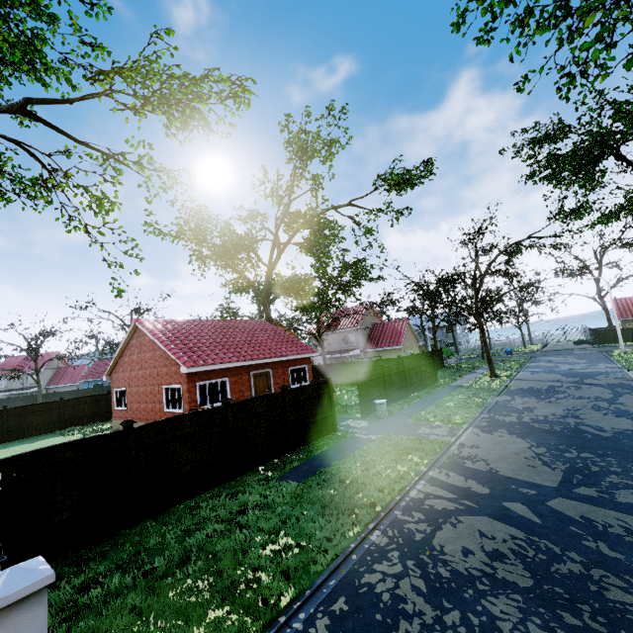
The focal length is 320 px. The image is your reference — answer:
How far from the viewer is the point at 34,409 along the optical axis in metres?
23.8

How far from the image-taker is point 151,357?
18516mm

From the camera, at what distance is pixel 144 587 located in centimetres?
562

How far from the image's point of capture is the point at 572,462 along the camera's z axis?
354 inches

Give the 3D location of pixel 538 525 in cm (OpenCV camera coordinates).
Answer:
(444, 419, 633)

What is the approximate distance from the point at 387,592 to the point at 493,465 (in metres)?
6.00

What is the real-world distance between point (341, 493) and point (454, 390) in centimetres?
1665

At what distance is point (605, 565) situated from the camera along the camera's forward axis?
5.11 metres

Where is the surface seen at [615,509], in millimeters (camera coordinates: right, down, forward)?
(6193, 4002, 6551)

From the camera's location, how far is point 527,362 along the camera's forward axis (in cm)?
3556

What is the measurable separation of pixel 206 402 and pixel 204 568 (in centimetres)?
1137

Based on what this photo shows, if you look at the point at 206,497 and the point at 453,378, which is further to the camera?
the point at 453,378

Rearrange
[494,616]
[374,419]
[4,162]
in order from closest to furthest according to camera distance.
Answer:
1. [494,616]
2. [374,419]
3. [4,162]

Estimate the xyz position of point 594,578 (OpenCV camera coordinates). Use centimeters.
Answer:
(430, 404, 488)

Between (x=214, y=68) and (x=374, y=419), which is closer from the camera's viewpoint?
(x=214, y=68)

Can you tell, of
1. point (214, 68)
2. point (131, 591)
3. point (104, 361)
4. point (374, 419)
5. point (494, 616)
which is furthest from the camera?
point (104, 361)

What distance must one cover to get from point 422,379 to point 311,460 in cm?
1501

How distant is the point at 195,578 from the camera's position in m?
5.68

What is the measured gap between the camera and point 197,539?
23.3 feet

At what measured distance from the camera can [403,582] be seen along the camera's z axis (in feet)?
17.3

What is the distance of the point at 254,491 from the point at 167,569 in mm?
3071

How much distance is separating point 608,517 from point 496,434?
6020 millimetres
